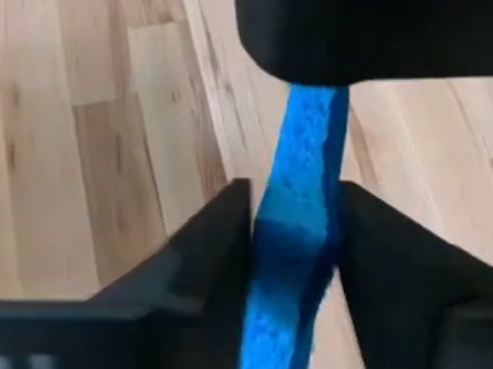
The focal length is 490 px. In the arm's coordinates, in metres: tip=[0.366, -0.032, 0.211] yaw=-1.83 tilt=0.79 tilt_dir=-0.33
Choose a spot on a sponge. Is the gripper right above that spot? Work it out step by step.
Sponge: at (297, 208)
Going straight down, the gripper lands at: (301, 206)
Offset right in the picture: about -0.003 m
Offset up in the picture: about -0.004 m
Picture right, in the arm's axes = (cos(yaw), sin(yaw)) = (cos(-1.83), sin(-1.83)) = (-0.256, -0.967)
Picture up, in the arm's axes = (-sin(yaw), cos(yaw)) = (0.967, -0.256)
Move = offset right * picture right + offset up * picture up = -0.003 * (-0.256, -0.967) + (-0.004) * (0.967, -0.256) = (-0.003, 0.004) m
New position = tip + move = (0.366, -0.032) + (-0.003, 0.004) = (0.363, -0.028) m
Length of the move = sqrt((-0.003)^2 + 0.004^2) = 0.005 m
Lined up (within 0.02 m)? 0.005 < 0.02, so yes
